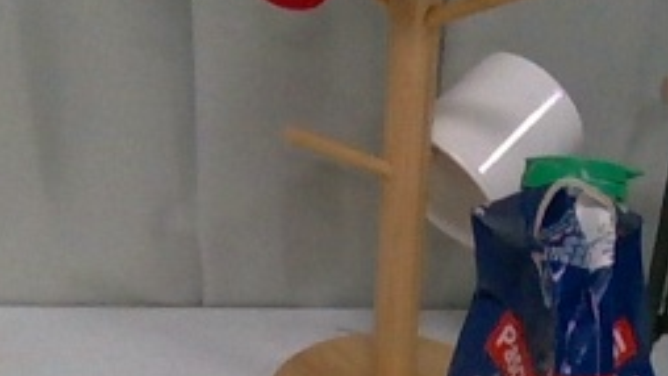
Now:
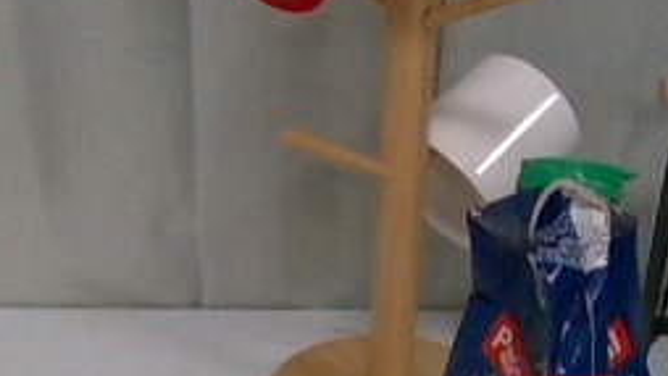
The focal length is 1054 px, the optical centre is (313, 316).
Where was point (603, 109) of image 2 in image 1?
[607, 107]
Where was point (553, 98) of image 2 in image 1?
[557, 96]
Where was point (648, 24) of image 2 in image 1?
[651, 23]
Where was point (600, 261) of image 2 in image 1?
[606, 260]
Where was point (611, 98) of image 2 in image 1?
[614, 96]
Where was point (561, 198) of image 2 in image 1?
[566, 197]
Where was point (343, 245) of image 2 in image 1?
[345, 244]
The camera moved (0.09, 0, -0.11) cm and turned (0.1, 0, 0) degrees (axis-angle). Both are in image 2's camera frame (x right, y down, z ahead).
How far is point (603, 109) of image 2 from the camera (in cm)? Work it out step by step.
In image 1: (607, 107)
Lens distortion: small
Without the rotation = (607, 107) rotated by (-0.1, 0, 0) degrees = (607, 109)
Shift in x = 607 - 603 = 4 px, too small to triangulate
Depth ≈ 54.5 cm
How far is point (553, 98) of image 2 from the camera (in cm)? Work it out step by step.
In image 1: (557, 96)
Lens distortion: small
Without the rotation = (557, 96) rotated by (-0.1, 0, 0) degrees = (557, 98)
Shift in x = 557 - 553 = 4 px, too small to triangulate
Depth ≈ 48.2 cm
